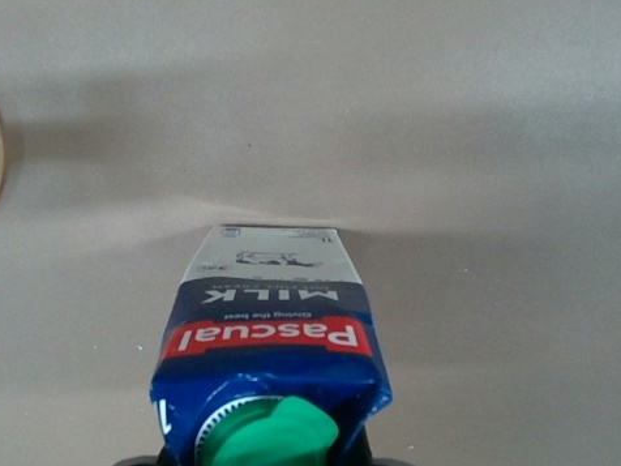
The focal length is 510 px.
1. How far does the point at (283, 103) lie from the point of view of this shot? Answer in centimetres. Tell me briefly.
About 29.5 centimetres.
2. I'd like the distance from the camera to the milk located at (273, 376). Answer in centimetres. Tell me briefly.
12.3 centimetres, roughly.
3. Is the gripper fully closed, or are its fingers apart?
Its fingers are apart, with something between them.
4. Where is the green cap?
The green cap is on the top end of the milk carton.
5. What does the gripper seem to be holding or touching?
It seems to be holding a blue and white Pascual milk carton.
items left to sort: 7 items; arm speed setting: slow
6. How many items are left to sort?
There are 7 items left to sort.
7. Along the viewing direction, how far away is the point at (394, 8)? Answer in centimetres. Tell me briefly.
Somewhere near 28.5 centimetres.
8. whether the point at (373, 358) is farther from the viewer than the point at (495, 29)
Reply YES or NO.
NO
